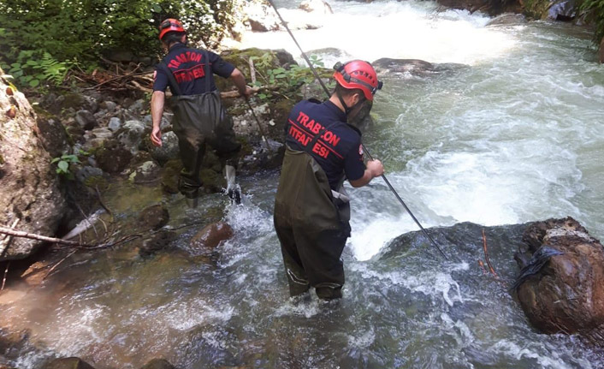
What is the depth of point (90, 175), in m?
5.21
